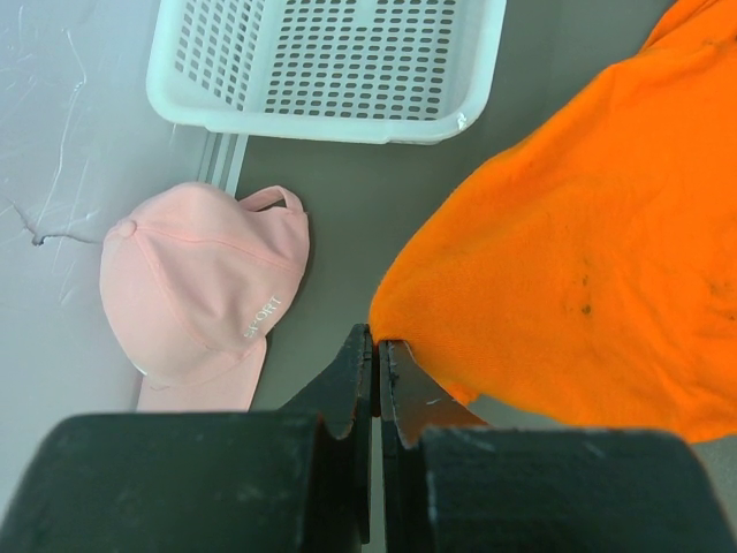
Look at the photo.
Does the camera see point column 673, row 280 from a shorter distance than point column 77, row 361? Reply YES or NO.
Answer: YES
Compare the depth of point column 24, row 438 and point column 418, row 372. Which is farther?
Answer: point column 24, row 438
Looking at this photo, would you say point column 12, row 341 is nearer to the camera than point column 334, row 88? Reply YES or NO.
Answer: YES
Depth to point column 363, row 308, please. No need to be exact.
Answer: 40 cm
